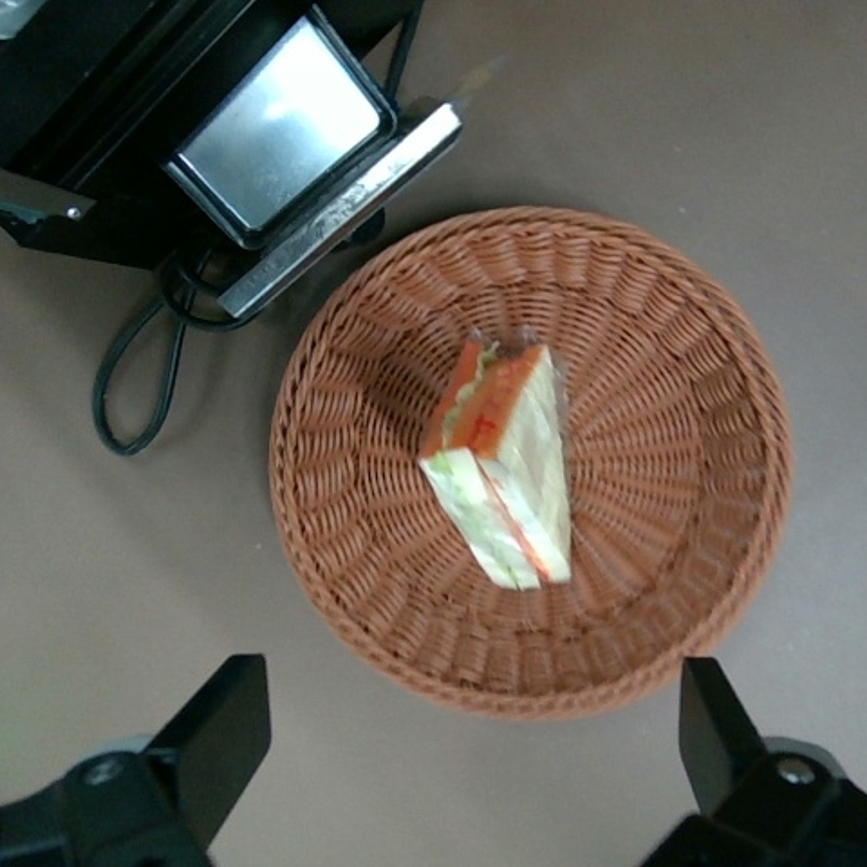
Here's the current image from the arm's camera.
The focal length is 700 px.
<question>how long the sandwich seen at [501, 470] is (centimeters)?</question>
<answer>15 centimeters</answer>
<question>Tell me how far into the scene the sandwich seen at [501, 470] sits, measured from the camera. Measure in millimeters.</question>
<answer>318 millimeters</answer>
